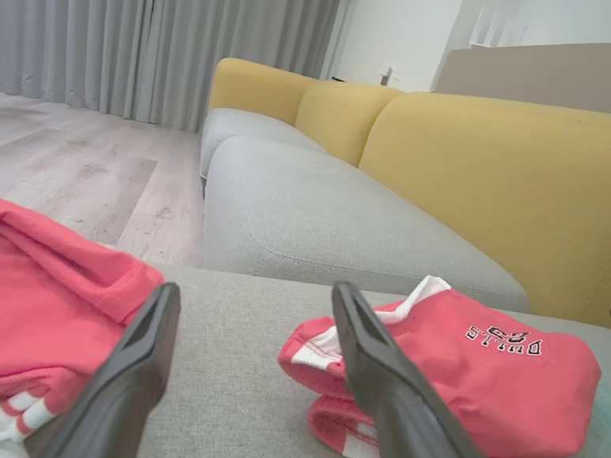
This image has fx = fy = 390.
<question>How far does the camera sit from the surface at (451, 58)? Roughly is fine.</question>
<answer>6 ft from the camera.</answer>
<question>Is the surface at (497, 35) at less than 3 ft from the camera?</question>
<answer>No</answer>
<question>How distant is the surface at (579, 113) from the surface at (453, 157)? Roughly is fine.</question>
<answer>The distance is about 1 ft.</answer>
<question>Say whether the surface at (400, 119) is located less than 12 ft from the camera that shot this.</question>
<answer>Yes</answer>
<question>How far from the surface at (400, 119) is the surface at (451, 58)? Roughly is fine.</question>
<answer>It comes to 2 ft.</answer>
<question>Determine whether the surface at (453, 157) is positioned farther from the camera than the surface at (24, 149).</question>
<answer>No</answer>
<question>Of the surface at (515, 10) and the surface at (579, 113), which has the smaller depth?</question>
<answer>That's the surface at (579, 113).</answer>
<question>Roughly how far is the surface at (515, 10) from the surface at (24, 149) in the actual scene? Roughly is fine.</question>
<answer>It comes to 8 ft.</answer>
